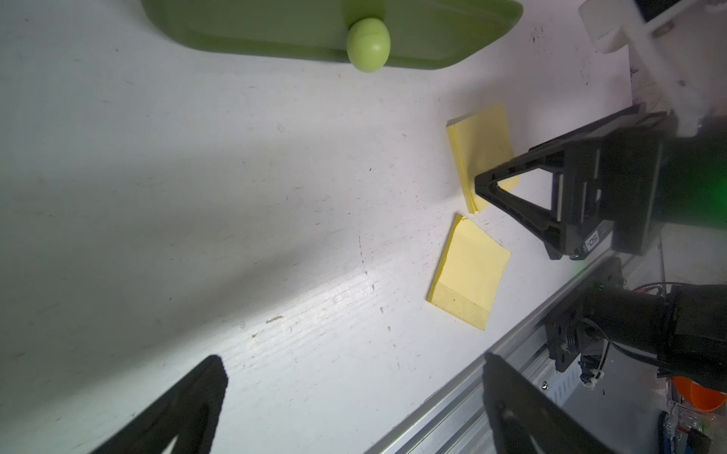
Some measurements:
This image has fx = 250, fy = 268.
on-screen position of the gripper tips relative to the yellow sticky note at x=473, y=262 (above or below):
below
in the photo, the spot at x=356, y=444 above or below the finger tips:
below
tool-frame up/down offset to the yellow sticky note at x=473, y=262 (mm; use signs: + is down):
47
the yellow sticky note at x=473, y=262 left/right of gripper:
right
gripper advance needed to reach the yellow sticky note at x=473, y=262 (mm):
132
